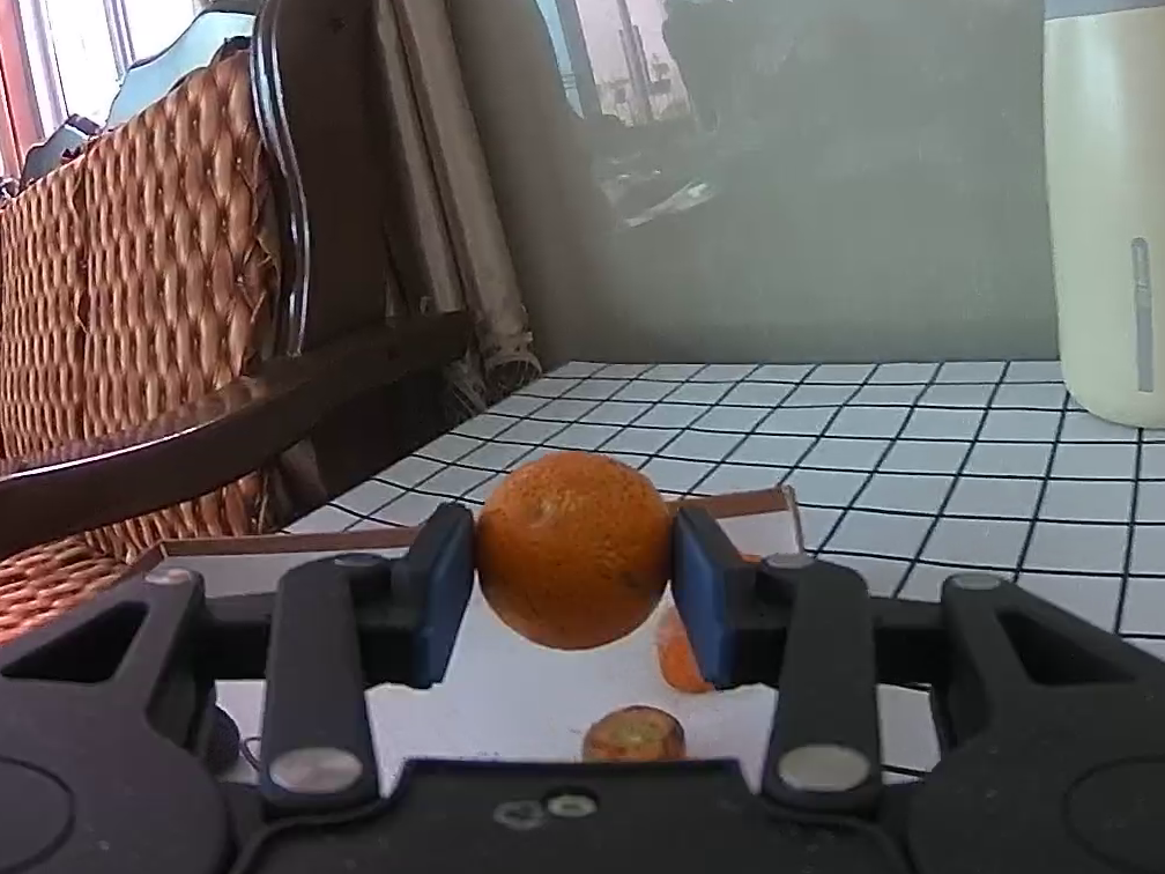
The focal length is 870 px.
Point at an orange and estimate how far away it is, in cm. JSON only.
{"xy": [571, 528], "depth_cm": 13.1}
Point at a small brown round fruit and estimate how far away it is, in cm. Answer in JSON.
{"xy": [636, 732], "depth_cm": 24.9}
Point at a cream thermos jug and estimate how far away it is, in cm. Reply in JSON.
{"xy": [1156, 169], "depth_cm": 34.1}
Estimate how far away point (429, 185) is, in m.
0.766
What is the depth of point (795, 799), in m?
0.053
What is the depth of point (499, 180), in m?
0.788
